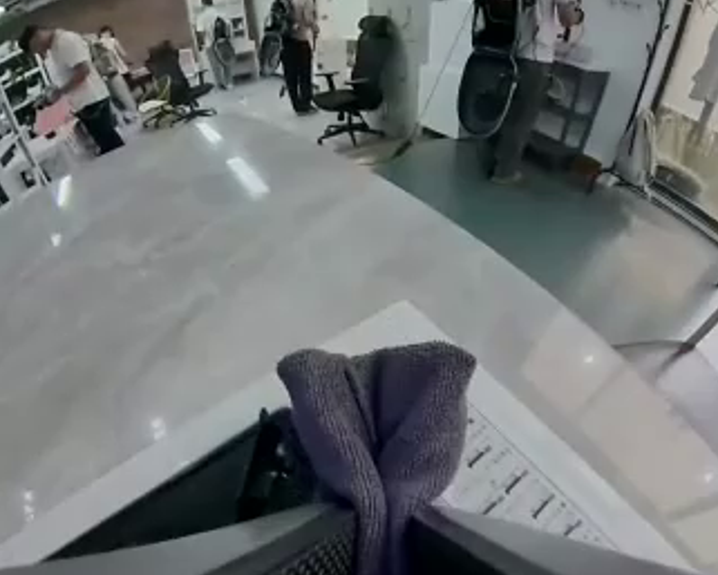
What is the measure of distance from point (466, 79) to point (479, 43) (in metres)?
0.20

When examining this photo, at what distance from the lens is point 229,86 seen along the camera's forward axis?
517.2cm

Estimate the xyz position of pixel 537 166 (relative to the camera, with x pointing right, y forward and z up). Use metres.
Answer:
(1.224, 2.180, 0.879)

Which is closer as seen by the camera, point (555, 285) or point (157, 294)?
point (157, 294)

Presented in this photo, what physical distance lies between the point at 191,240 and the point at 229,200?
0.09 metres

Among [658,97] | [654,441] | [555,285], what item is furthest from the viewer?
[658,97]

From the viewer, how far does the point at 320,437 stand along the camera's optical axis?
0.08 m

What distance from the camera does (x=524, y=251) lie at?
5.013 feet

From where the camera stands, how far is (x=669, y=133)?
1.69 metres

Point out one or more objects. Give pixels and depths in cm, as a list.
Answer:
- cloth (376, 430): 8.4 cm

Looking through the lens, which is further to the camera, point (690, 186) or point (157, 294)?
point (690, 186)

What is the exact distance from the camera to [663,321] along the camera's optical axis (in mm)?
1177

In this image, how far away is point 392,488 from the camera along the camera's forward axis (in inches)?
2.96

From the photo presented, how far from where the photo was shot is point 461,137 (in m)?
2.51

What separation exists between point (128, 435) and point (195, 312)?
0.12 m

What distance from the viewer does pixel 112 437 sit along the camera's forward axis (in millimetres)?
216

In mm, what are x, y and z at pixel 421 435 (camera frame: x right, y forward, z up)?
(16, 79, -37)

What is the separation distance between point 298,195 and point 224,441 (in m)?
0.37
